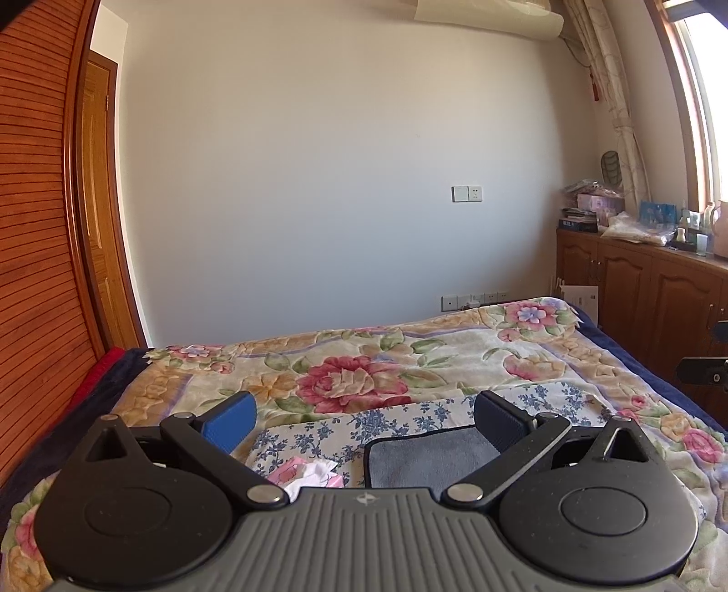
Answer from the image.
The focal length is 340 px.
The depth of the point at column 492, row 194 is 1.68 metres.
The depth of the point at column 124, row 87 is 1.26 metres.
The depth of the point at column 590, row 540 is 0.04 metres.
